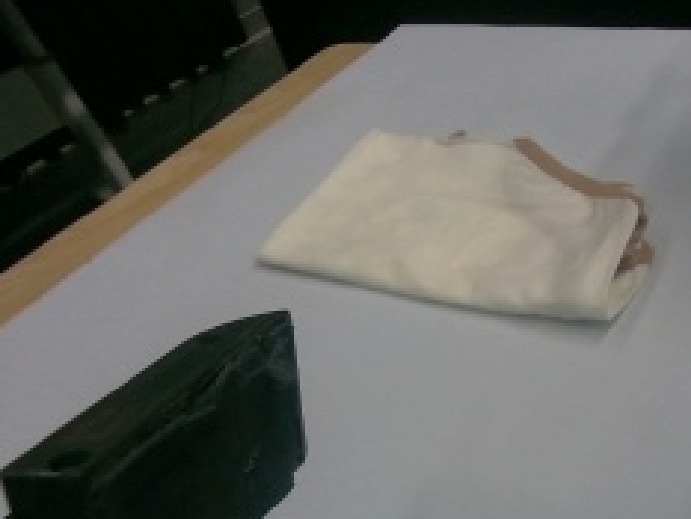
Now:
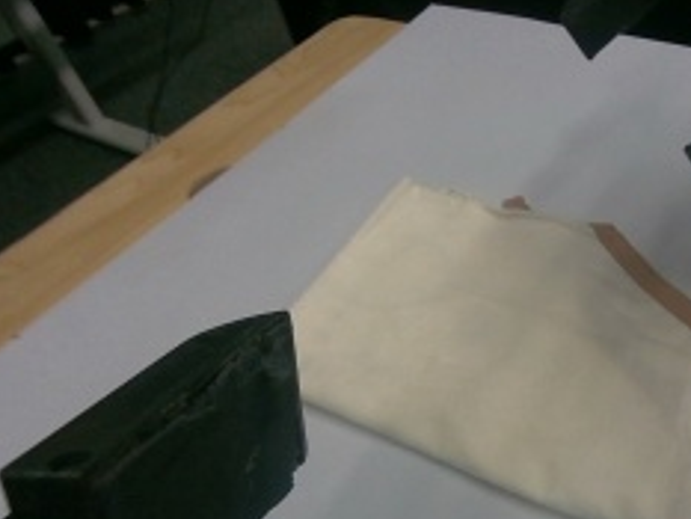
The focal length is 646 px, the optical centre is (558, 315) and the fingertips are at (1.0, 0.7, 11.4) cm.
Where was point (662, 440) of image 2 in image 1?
[554, 255]
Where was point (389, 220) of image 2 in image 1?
[362, 158]
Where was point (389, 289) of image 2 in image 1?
[361, 198]
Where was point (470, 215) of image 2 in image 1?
[422, 147]
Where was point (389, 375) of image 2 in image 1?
[360, 246]
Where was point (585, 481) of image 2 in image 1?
[498, 285]
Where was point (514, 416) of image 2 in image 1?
[450, 258]
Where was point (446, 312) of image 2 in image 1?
[403, 206]
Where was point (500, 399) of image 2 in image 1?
[441, 250]
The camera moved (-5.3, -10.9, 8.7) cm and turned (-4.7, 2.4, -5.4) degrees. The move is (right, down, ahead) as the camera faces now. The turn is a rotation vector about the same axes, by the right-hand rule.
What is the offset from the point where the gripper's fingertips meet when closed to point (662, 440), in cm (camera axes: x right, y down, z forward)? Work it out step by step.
Match in image 1: (554, 255)
Lens distortion: small
Without the rotation = (554, 255) rotated by (4.7, -2.4, 5.4) degrees = (535, 200)
Shift in y = 200 - 440 = -240 px
Pixels from centre = 200 - 315 = -115 px
Depth = (focal length * move down - pixels from centre * move ahead) / shift = (646 * (-10.9) - (-115) * 8.7) / (-240) = (-7041.4 - (-1000.5)) / (-240) = -6040.9 / (-240) = 25.2 cm
Right of the camera = (x - centre x) * depth / focal length = (662 - 558) * 25.2 / 646 = 4.1 cm
Down from the camera = (y - centre y) * depth / focal length = (440 - 315) * 25.2 / 646 = 4.9 cm
From the fingertips = (right, down, depth) - fingertips = (4.1, 4.9, 25.2) - (1.0, 0.7, 11.4) = (3.1, 4.2, 13.8) cm
Would the fingertips close on that exact spot? no
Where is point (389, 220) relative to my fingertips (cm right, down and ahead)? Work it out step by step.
Match in image 1: (362, 158)
Lens distortion: small
Without the rotation = (362, 158) rotated by (4.7, -2.4, 5.4) degrees = (346, 78)
Shift in y = 78 - 220 = -142 px
Pixels from centre = 78 - 315 = -237 px
Depth = (focal length * move down - pixels from centre * move ahead) / shift = (646 * (-10.9) - (-237) * 8.7) / (-142) = (-7041.4 - (-2061.9)) / (-142) = -4979.5 / (-142) = 35.1 cm
Right of the camera = (x - centre x) * depth / focal length = (389 - 558) * 35.1 / 646 = -9.2 cm
Down from the camera = (y - centre y) * depth / focal length = (220 - 315) * 35.1 / 646 = -5.2 cm
From the fingertips = (right, down, depth) - fingertips = (-9.2, -5.2, 35.1) - (1.0, 0.7, 11.4) = (-10.2, -5.9, 23.7) cm
Would the fingertips close on that exact spot? no
